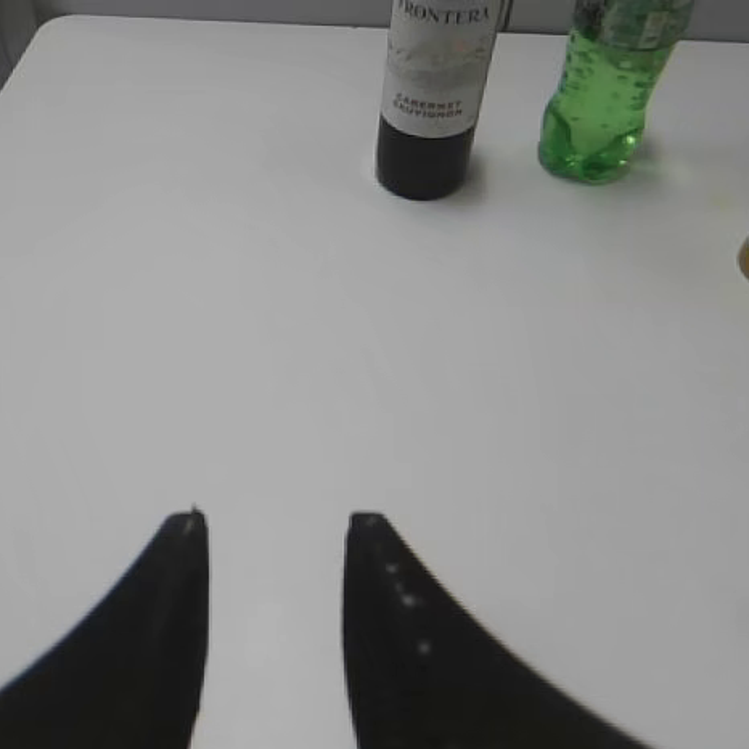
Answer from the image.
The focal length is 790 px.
### Identify whether the end effector should move up or down in the wrist image to point at the wine bottle at [434, 97].
Up

### how much left or right till im lined up with the wine bottle at [434, 97]
[cm]
Right: 9.5 centimeters

### Tell me the along-axis distance from the gripper's tips to the wine bottle at [434, 97]. [cm]
37.6 centimeters

